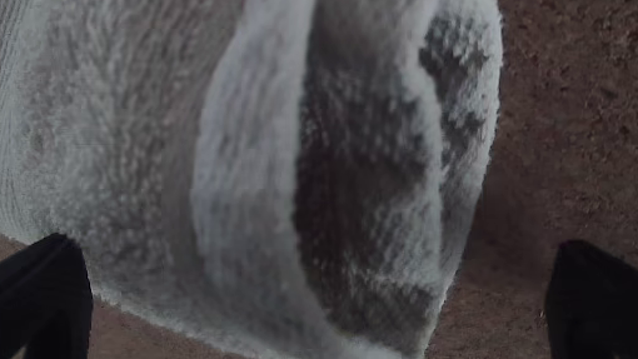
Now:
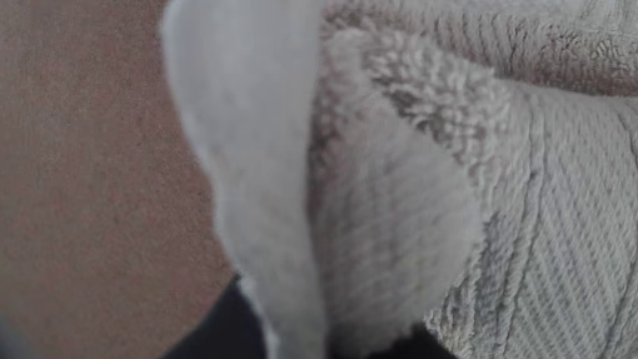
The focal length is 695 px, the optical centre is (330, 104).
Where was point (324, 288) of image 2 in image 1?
moved
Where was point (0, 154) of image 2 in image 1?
out of view
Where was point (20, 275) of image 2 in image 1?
out of view
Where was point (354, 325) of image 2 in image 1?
on the gripper
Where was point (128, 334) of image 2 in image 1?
out of view
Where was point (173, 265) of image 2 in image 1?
out of view
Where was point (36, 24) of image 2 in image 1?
out of view
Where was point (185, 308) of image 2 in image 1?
out of view
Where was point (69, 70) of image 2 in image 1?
out of view
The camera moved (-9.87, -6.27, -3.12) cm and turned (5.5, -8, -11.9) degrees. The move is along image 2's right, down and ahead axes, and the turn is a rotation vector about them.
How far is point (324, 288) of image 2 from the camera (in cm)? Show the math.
In image 1: it moved, so can't triangulate
Estimated depth ≈ 8.3 cm
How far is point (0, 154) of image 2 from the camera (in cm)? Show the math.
In image 1: out of view, so can't triangulate
Estimated depth ≈ 39.2 cm
